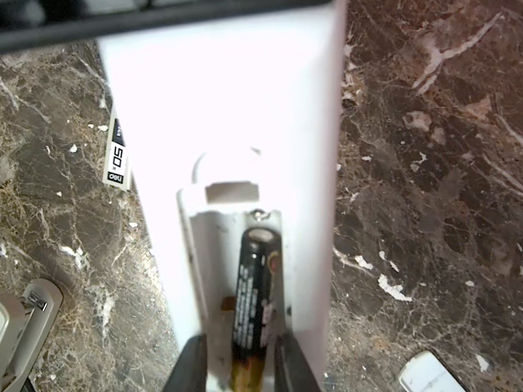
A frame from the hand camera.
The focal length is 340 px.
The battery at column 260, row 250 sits 0.03 meters from the gripper's fingertips.
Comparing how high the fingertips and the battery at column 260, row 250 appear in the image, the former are lower.
